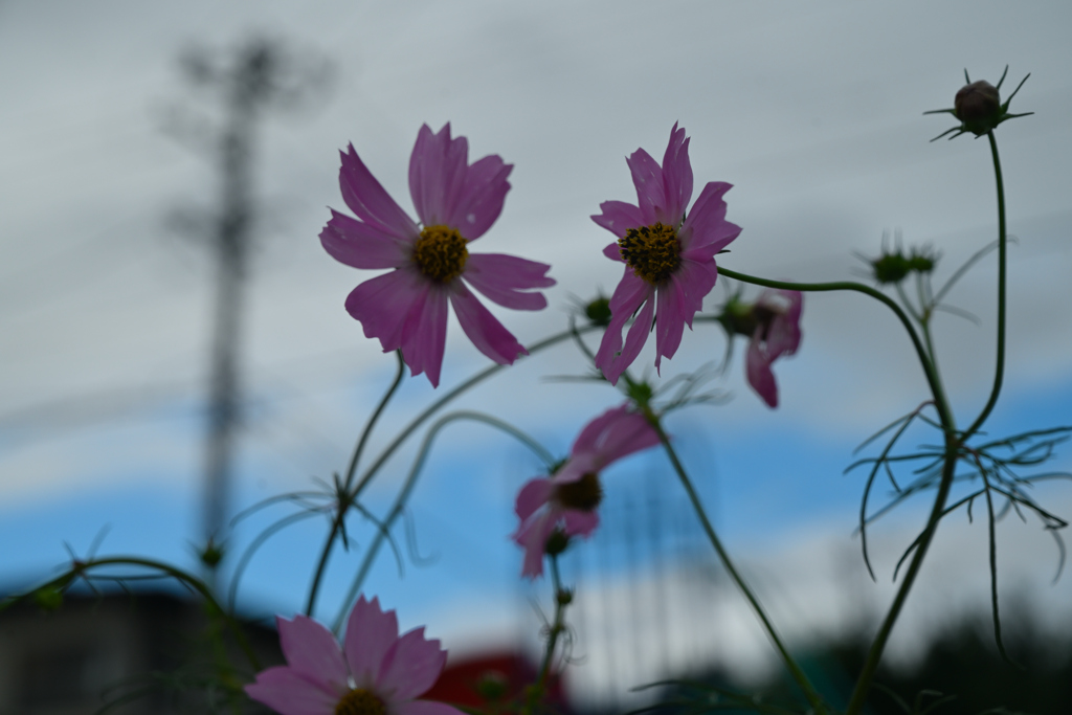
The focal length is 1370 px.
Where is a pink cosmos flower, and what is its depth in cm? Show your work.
Location: (432, 254)
Edges: (417, 134), (500, 363)
Span in pixels = √((500 − 417)² + (363 − 134)²) = 244 px
Real span ≈ 6.9 cm
Depth = focal length × real span / span in pixels = 1370 × 6.9 / 244 = 38.7 cm
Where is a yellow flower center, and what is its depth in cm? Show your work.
Location: (652, 252)
Edges: (625, 233), (676, 268)
Span in pixels = √((676 − 625)² + (268 − 233)²) = 62 px
Real span ≈ 1.6 cm
Depth = focal length × real span / span in pixels = 1370 × 1.6 / 62 = 35.4 cm
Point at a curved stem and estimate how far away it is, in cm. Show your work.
Location: (1000, 291)
Edges: (975, 432), (991, 132)
Span in pixels = √((991 − 975)² + (432 − 132)²) = 300 px
Real span ≈ 7.4 cm
Depth = focal length × real span / span in pixels = 1370 × 7.4 / 300 = 33.8 cm
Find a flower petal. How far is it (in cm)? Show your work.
Location: (618, 321)
Edges: (610, 383), (635, 274)
Span in pixels = √((635 − 610)² + (383 − 274)²) = 112 px
Real span ≈ 2.8 cm
Depth = focal length × real span / span in pixels = 1370 × 2.8 / 112 = 34.2 cm
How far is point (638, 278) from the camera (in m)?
0.348
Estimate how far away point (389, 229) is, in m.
0.386
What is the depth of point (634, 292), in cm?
34.7
